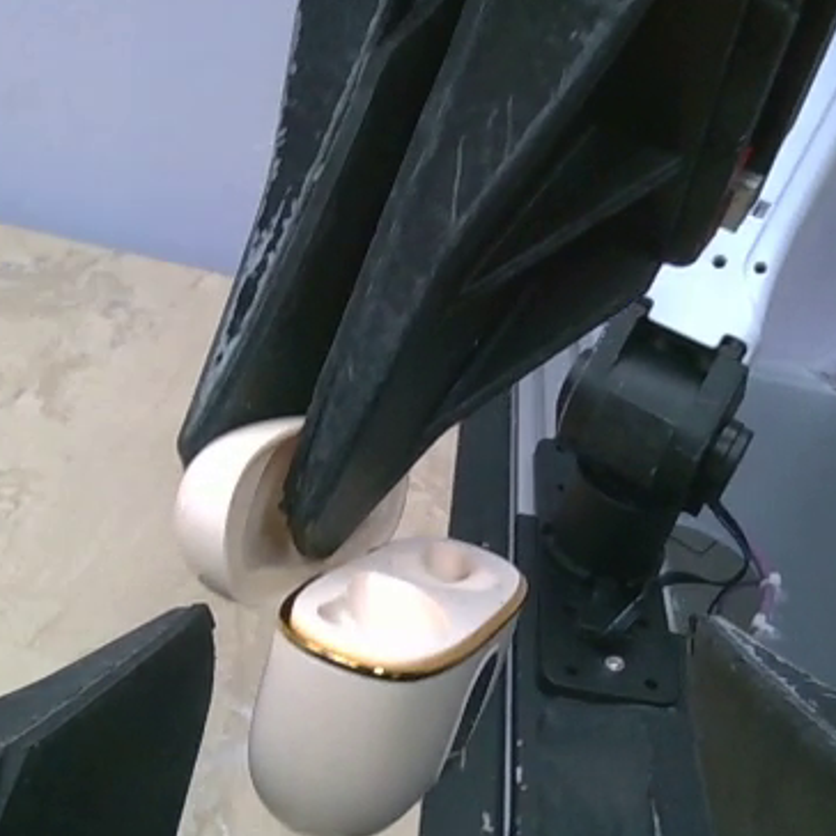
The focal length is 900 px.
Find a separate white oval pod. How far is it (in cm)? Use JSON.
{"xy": [384, 637], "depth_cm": 10.4}
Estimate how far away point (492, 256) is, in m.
0.12
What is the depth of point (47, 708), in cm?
9.7
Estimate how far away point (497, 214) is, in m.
0.10
